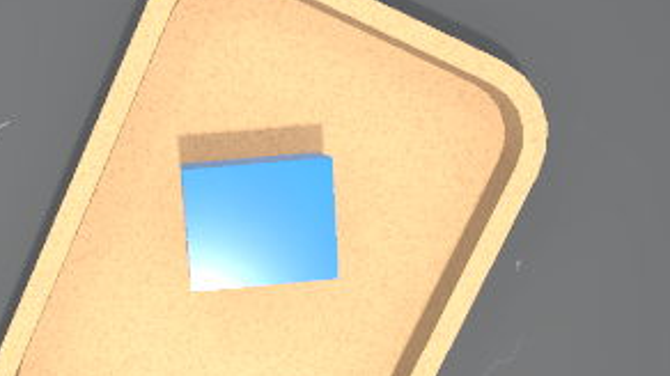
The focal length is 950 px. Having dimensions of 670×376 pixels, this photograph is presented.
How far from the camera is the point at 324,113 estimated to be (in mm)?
319

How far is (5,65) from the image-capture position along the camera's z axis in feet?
0.988

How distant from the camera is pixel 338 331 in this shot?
32.8 centimetres

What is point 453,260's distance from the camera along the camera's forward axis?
328 mm

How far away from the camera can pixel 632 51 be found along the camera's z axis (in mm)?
338

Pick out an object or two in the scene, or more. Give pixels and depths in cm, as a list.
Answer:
- block (260, 221): 29.3 cm
- tray (265, 367): 32.4 cm

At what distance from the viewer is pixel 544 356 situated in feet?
1.132

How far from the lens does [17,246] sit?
308 millimetres
